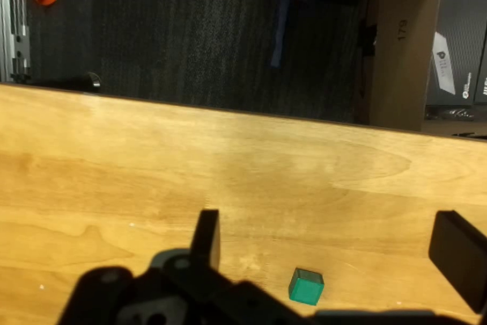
With x growing to the right, is centre_x minus the cardboard box located at (394, 65)'s x less than zero?

Yes

Which vertical line of a 3x3 composition grid lies farther from the dark box located at (470, 38): right or left?

Left

